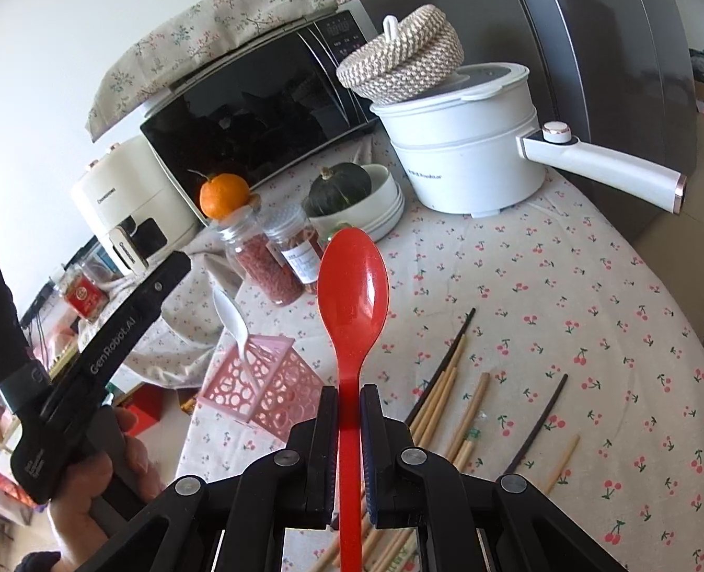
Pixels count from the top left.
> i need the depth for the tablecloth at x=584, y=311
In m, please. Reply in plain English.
The distance between the lens and the tablecloth at x=584, y=311 is 0.249 m.
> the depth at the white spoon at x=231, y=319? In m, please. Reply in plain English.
In this image, the depth of the white spoon at x=231, y=319 is roughly 0.270 m.
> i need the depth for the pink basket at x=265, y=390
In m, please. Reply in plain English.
The z-distance from the camera to the pink basket at x=265, y=390 is 0.221 m.
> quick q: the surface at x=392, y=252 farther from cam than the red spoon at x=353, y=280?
Yes
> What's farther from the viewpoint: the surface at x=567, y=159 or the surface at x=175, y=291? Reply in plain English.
Of the surface at x=567, y=159 and the surface at x=175, y=291, the one with the larger depth is the surface at x=175, y=291.
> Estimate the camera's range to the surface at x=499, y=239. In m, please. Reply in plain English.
From the lens, the surface at x=499, y=239 is about 0.372 m away.
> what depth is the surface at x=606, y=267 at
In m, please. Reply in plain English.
The depth at the surface at x=606, y=267 is 0.267 m.
